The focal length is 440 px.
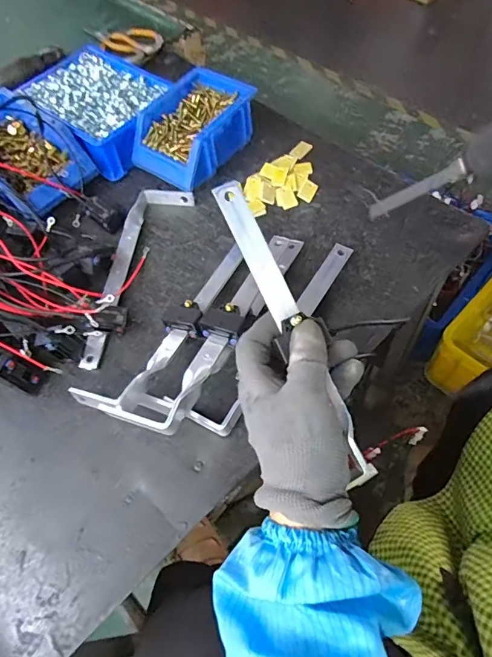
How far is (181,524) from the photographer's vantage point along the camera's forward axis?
0.37 m

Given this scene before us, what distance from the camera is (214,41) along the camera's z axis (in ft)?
7.52

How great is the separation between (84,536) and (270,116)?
22.56 inches

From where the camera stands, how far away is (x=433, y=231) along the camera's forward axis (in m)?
0.51

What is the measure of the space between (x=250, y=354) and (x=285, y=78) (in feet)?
7.03

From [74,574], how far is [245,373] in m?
0.23

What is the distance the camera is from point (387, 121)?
1829 mm

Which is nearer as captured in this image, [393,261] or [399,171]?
[393,261]

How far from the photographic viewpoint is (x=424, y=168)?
5.501ft

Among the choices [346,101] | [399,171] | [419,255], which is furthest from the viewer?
[346,101]

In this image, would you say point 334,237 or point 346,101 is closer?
point 334,237

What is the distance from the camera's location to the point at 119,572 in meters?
0.36

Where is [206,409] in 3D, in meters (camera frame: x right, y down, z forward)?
(-0.038, 0.078, 0.424)

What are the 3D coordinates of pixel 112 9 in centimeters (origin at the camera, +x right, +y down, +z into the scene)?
(-24.9, -59.4, 81.9)

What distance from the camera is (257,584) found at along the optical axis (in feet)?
0.83

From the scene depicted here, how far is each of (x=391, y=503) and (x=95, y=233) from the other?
90.5 centimetres

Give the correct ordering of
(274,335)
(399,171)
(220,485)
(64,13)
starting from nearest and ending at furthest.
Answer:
(274,335) → (220,485) → (64,13) → (399,171)

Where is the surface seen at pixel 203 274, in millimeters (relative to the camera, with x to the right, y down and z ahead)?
(-50, -62, 509)

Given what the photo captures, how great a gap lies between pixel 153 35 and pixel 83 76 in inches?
7.67

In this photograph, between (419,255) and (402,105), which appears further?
(402,105)

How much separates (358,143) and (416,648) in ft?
5.88

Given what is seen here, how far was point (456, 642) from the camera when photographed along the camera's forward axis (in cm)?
39.3

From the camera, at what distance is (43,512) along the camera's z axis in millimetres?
392
